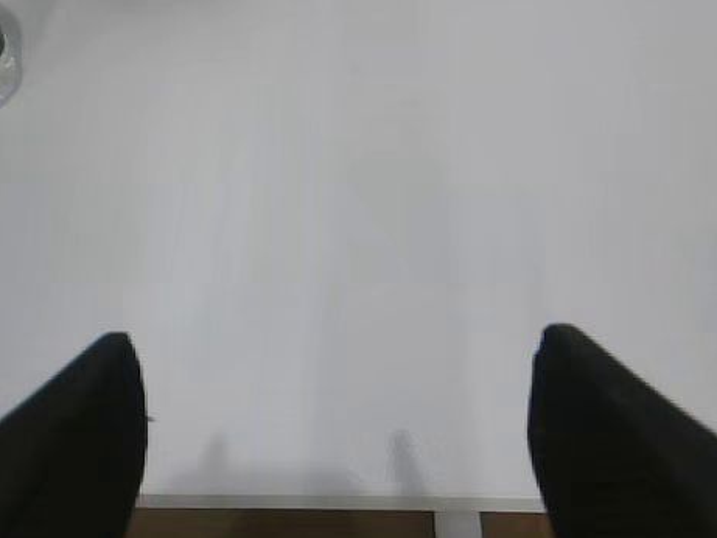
How far off is the point at x=106, y=271 from the point at x=87, y=206?
A: 38 millimeters
B: 65 millimeters
C: 22 millimeters
-> A
Is it more than 170 millimeters from the camera to the point at x=87, y=206?
A: Yes
B: No
-> A
How far back from the lens is the point at x=300, y=38?
A: 734 millimeters
B: 406 millimeters
C: 1326 millimeters
D: 225 millimeters
-> B
Where along the depth axis is the point at x=199, y=160, counting from the camera?
A: 233 millimeters
B: 541 millimeters
C: 355 millimeters
D: 153 millimeters
-> C
Quick check: how far is the point at x=300, y=38 from the point at x=414, y=140?
A: 94 millimeters
B: 43 millimeters
-> A
The point at x=55, y=367 is it farther from camera than the point at x=414, y=140?
A: Yes
B: No
-> B
Find the distance between the point at x=209, y=126 and the camera.
A: 185 millimeters
B: 93 millimeters
C: 368 millimeters
-> C
